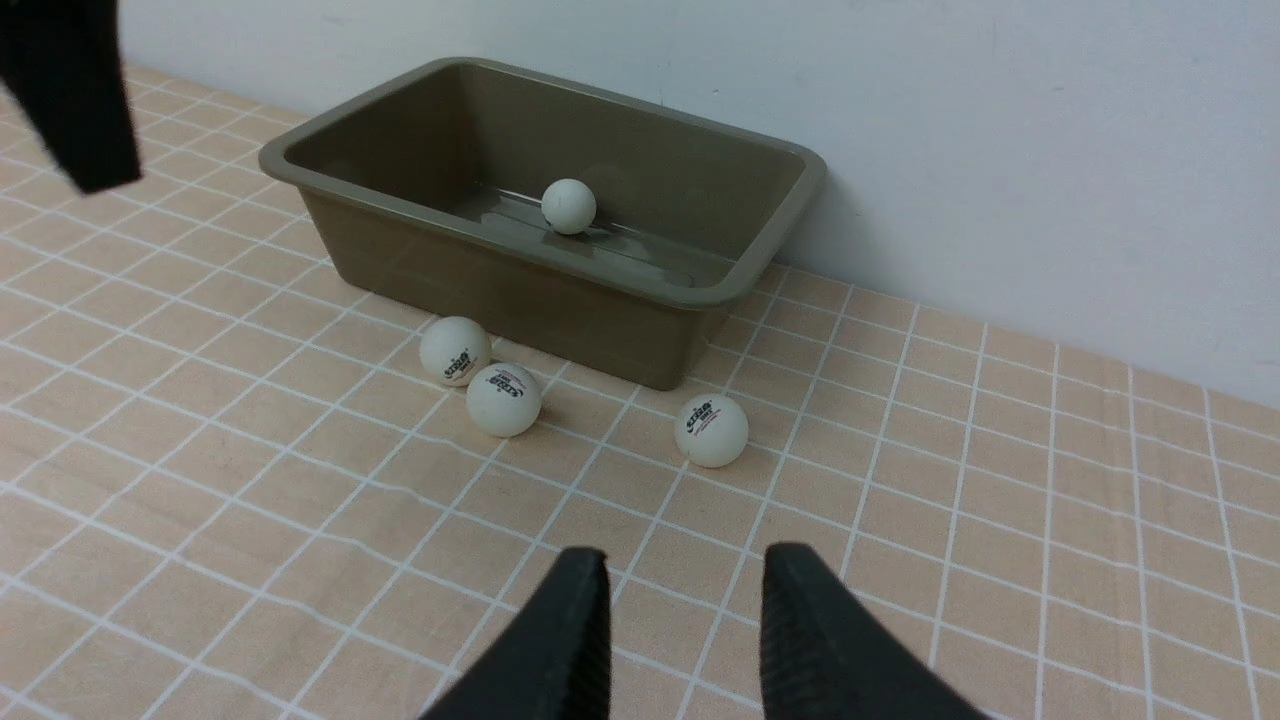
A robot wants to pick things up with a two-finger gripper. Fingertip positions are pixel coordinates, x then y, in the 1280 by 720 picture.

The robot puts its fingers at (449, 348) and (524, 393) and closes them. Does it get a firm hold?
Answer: No

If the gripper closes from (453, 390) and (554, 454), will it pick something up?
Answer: Yes

